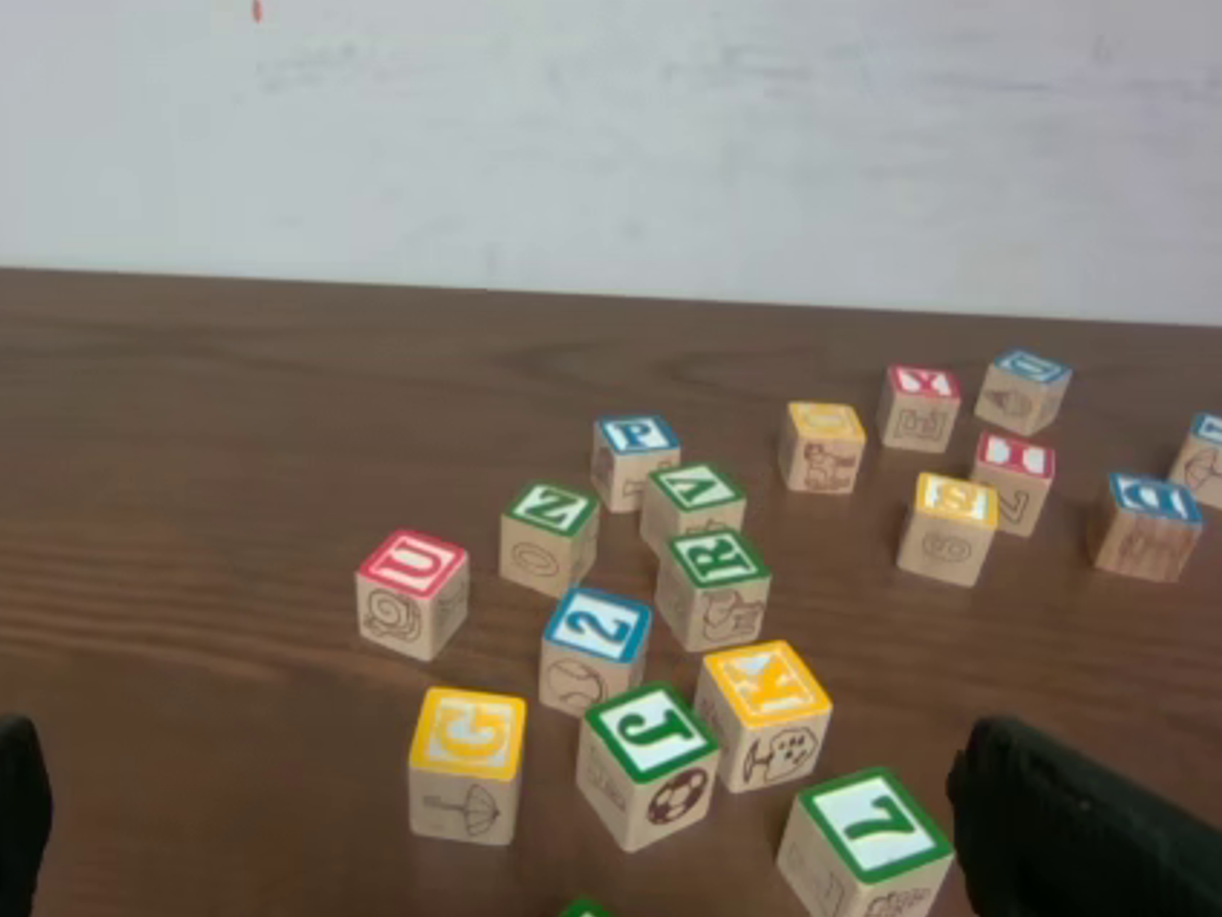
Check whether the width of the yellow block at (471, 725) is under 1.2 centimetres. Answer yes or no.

no

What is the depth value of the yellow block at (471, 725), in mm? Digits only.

268

